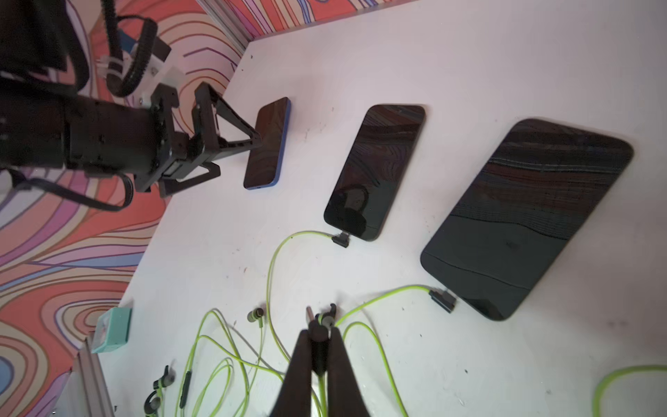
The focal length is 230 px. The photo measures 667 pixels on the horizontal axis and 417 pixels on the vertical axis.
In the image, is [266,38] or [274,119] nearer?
[274,119]

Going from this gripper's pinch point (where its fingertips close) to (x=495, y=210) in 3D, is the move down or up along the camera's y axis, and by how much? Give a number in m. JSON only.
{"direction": "up", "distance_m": 0.049}

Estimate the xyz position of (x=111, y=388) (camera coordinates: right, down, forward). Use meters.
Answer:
(-0.357, 0.286, 0.396)

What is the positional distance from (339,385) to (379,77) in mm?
328

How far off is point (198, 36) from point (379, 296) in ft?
2.079

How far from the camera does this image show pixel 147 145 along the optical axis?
0.210m

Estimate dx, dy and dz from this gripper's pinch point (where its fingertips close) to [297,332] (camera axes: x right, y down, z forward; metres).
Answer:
(-0.027, 0.074, 0.157)

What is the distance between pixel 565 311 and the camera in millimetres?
156

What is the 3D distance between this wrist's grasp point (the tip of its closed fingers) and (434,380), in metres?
0.142

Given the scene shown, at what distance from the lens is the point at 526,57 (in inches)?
8.70

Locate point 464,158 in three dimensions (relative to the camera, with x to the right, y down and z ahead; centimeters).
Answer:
(13.4, -4.3, 22.0)

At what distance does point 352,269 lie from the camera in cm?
24.3

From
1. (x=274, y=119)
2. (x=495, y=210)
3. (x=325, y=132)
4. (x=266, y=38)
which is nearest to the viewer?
(x=495, y=210)

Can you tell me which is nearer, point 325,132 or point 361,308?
point 361,308

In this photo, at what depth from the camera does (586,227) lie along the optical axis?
164 millimetres

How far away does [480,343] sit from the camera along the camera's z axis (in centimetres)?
17.3

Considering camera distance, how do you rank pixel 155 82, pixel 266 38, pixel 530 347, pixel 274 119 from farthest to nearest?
pixel 266 38, pixel 274 119, pixel 155 82, pixel 530 347

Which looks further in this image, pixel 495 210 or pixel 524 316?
pixel 495 210

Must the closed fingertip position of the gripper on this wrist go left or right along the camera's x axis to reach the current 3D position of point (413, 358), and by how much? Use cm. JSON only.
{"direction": "right", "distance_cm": 7.5}

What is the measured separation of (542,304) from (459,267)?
5.3 cm

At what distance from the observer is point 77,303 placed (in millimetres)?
476

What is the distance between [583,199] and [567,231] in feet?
0.080

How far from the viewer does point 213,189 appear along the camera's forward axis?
433mm

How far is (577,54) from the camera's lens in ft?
0.656

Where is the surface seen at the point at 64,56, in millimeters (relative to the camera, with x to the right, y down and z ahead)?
(-182, -100, 165)

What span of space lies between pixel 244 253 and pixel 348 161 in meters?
0.190

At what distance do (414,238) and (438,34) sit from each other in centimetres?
23.7
